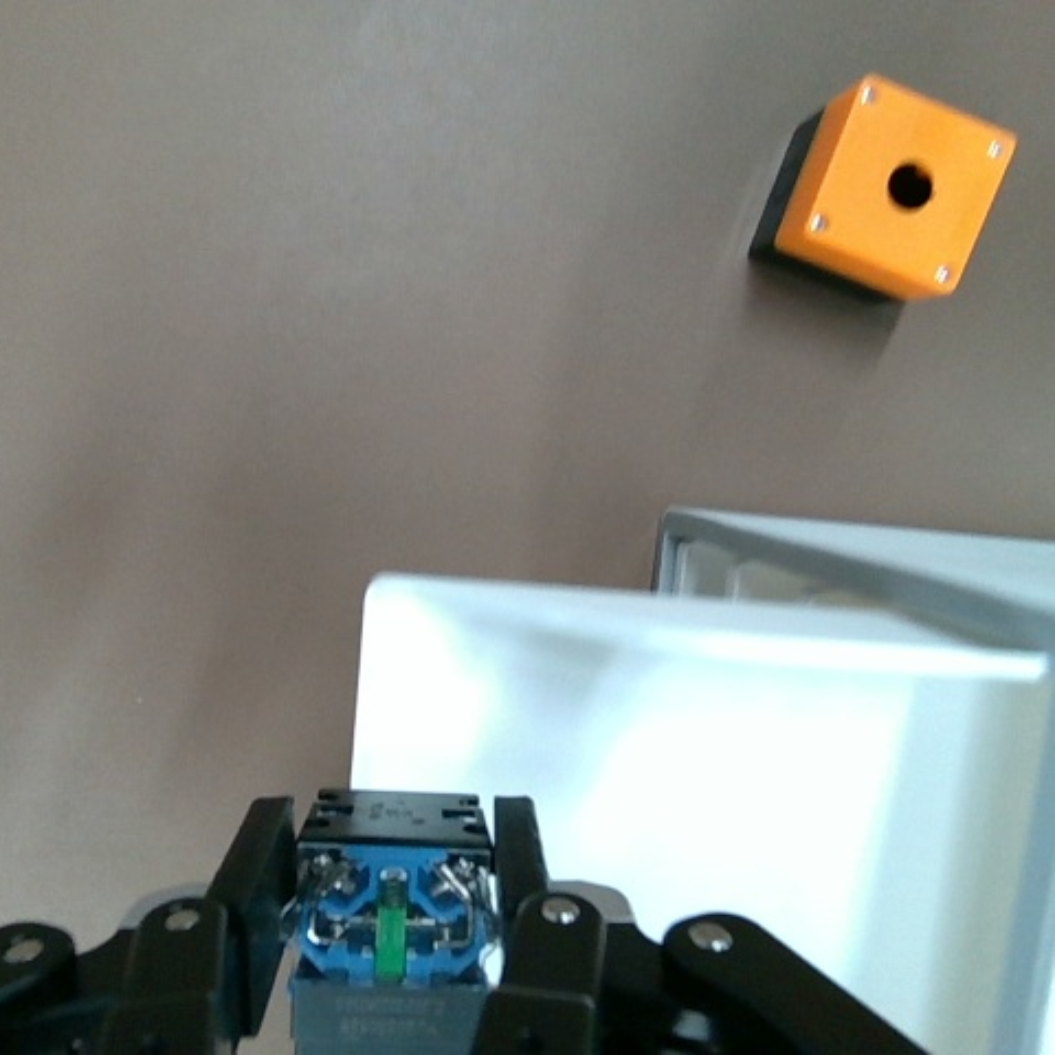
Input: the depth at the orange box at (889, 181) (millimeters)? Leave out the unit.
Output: 377
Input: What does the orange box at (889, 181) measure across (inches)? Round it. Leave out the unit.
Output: 4
